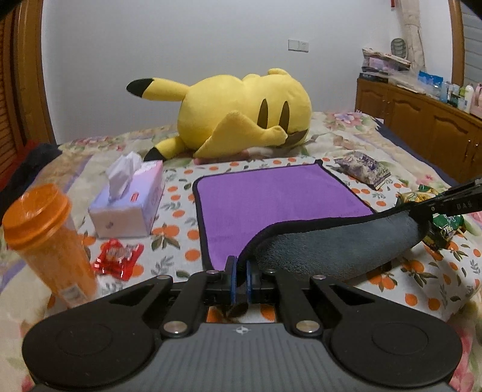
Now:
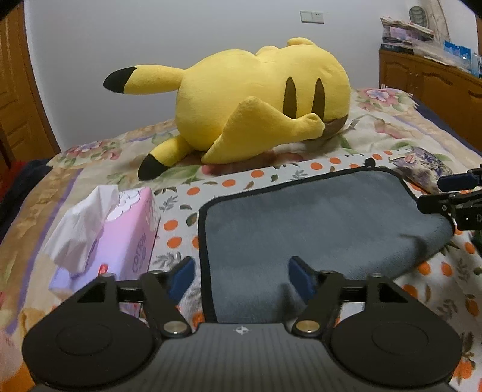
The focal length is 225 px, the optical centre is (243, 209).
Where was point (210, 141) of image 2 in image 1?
[202, 140]
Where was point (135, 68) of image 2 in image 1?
[152, 80]
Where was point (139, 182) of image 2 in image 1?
hidden
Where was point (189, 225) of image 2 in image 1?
[185, 189]
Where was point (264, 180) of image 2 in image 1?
[238, 168]
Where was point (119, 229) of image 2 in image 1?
[144, 178]
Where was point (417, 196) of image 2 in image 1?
[350, 184]
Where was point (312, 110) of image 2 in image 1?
[279, 124]
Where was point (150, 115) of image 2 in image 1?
[144, 122]
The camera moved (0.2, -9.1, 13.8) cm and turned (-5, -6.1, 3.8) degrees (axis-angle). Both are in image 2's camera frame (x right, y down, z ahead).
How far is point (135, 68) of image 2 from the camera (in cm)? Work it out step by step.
Same point in image 1: (152, 80)
Lens distortion: too large to triangulate
Depth ≈ 33.6 cm
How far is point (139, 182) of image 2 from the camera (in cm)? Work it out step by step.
Same point in image 1: hidden, so can't triangulate
Depth ≈ 44.2 cm
